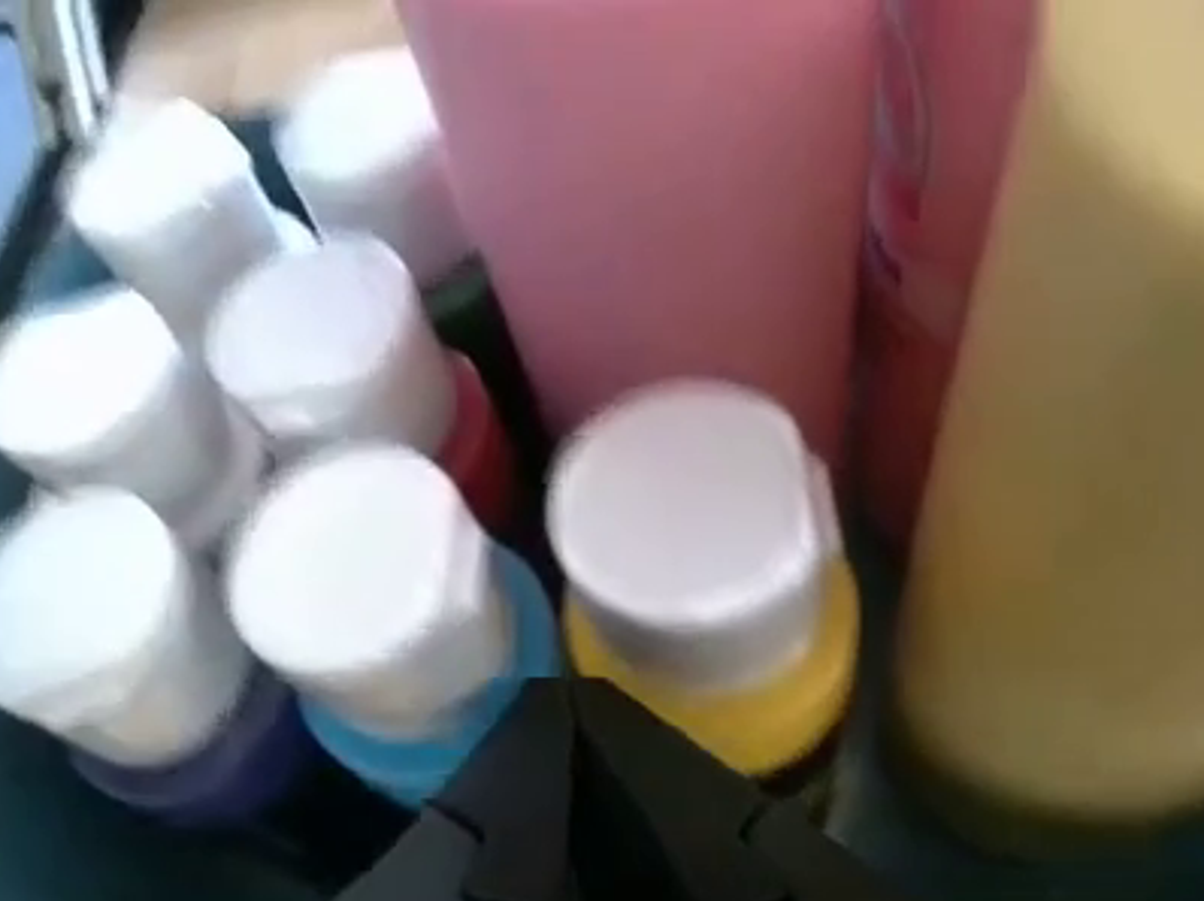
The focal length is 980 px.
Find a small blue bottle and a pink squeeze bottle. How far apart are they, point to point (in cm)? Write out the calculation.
Small blue bottle: pixel (391, 609), depth ≈ 9.7 cm
Pink squeeze bottle: pixel (654, 119), depth ≈ 9.4 cm
Gap in the image plane ≈ 5.4 cm
Depth gap = 9.7 - 9.4 = 0.3 cm
Distance = √(gap in the image plane² + depth gap²) = √(5.4² + 0.3²) = 5.4 cm
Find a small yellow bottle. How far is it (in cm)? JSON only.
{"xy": [694, 524], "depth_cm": 9.5}
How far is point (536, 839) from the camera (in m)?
0.068
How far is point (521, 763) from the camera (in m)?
0.081
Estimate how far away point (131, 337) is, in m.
0.130
